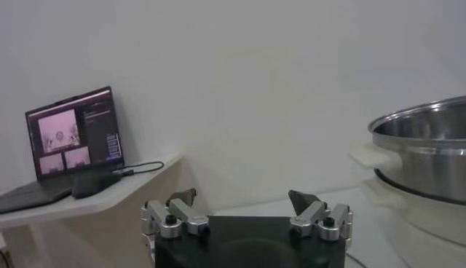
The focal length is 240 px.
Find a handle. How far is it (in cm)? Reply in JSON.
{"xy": [374, 157], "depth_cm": 33.5}
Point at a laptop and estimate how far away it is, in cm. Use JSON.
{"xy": [71, 126], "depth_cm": 81.6}
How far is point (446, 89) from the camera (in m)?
0.58
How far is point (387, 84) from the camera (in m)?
0.62
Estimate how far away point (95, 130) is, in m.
0.79
